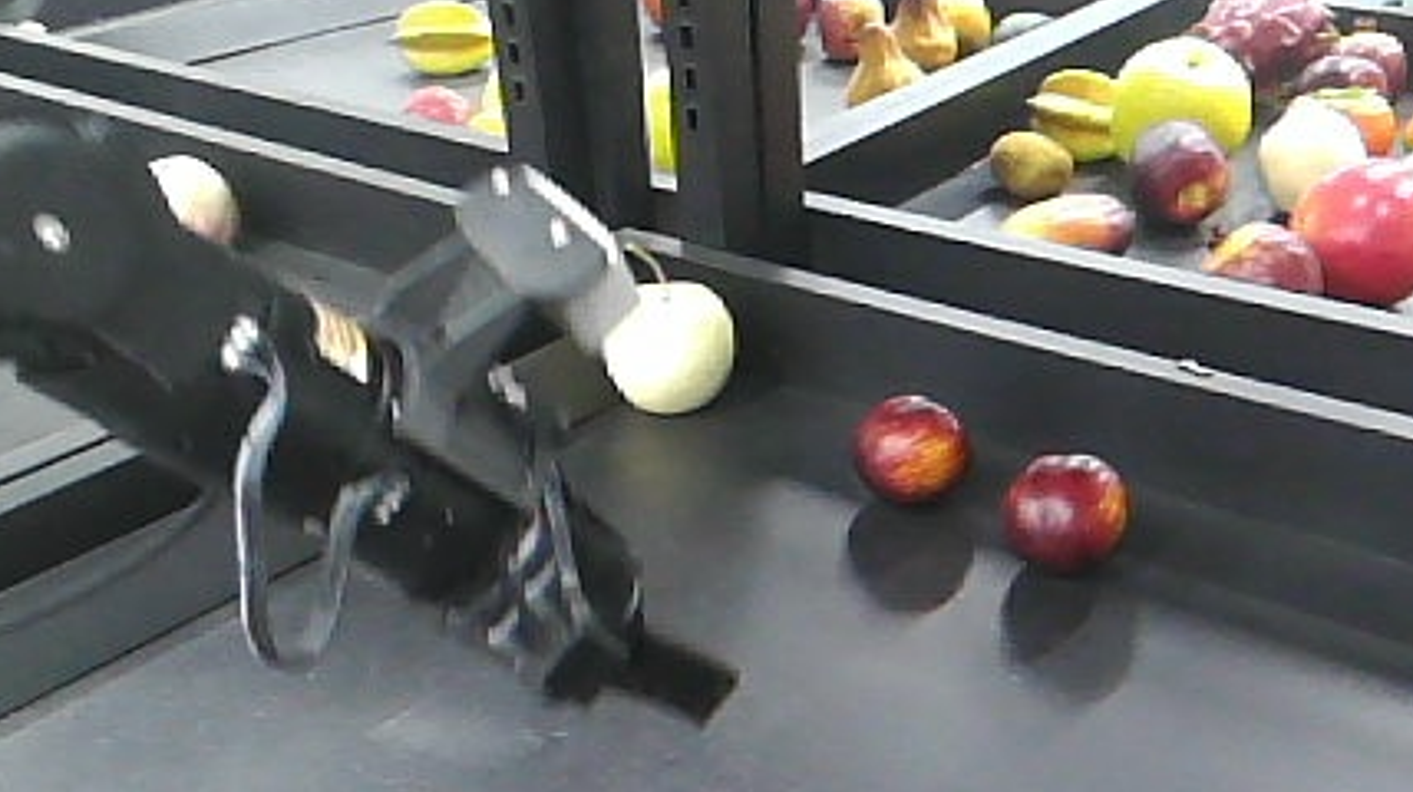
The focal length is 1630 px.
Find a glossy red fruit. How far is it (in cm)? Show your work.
Position in the image: (1064, 509)
Edge pixels: (1005, 513), (1127, 513)
Size in the image = 1127 - 1005 = 122 px
True size: about 6.0 cm
Depth = focal length * true size / size in the image = 1630 * 6.0 / 122 = 80.2 cm
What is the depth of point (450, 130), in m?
1.268
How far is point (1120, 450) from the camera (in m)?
0.906
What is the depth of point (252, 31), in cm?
179.3
